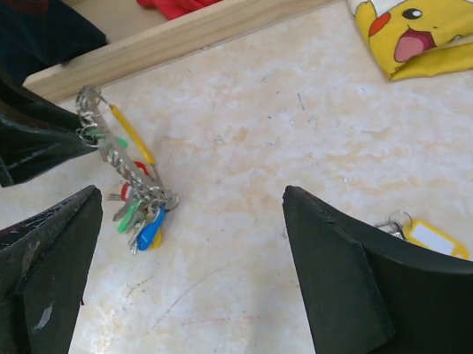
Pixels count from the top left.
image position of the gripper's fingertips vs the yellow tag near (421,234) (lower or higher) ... higher
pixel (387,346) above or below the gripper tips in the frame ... below
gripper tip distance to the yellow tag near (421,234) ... 235 mm
